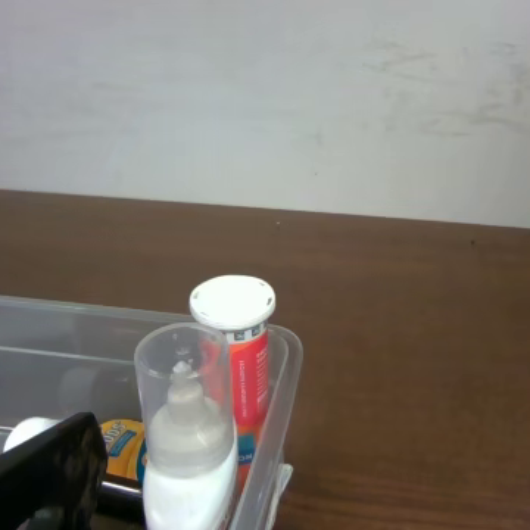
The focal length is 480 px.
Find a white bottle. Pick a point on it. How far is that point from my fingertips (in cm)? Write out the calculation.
Where the fingertips would meet: at (333, 438), depth ≈ 9.5 cm
White bottle: at (183, 370), depth ≈ 15.3 cm
Ahead = object depth − fingertip depth = 15.3 − 9.5 = 5.8 cm
Right of the fingertips ≈ -4.8 cm
Down from the fingertips ≈ 0.0 cm
Total distance = √(ahead² + right² + down²) = √(5.8² + (-4.8)² + 0.0²) = 7.5 cm
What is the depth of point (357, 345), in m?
0.393
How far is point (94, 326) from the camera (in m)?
0.253
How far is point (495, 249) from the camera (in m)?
0.558
